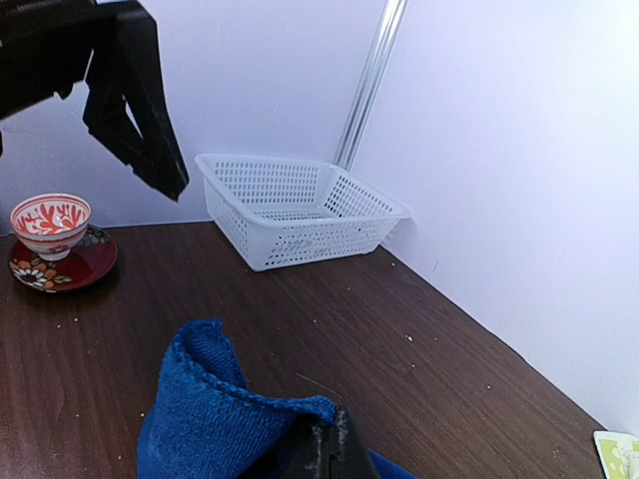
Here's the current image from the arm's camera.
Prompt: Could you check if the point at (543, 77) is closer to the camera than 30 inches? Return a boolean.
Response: true

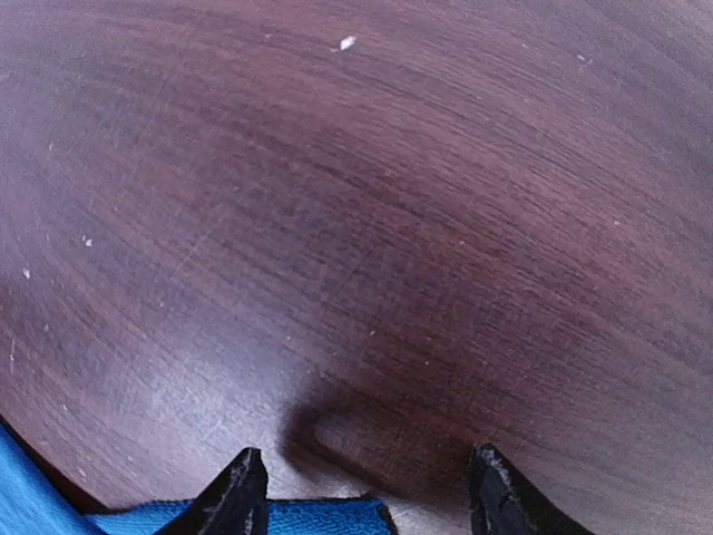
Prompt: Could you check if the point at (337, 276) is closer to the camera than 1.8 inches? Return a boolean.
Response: false

